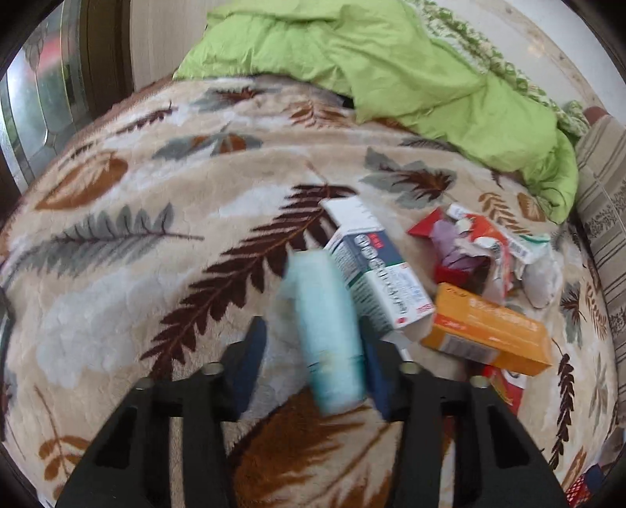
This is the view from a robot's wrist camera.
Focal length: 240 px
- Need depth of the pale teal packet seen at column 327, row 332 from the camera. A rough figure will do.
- around 9 centimetres
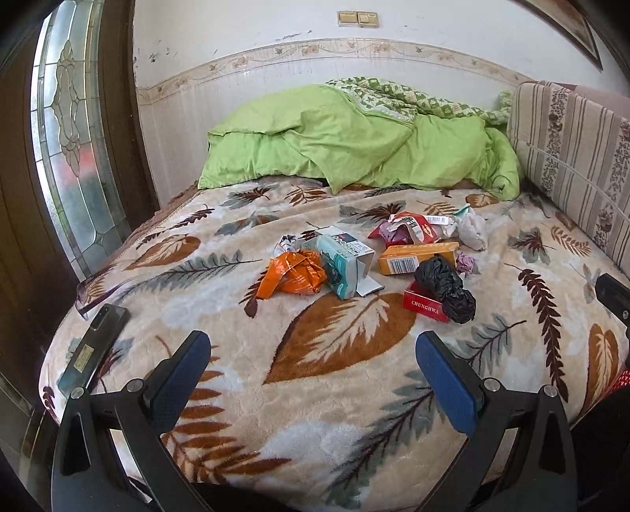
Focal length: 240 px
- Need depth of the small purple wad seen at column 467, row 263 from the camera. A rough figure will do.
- around 29 centimetres
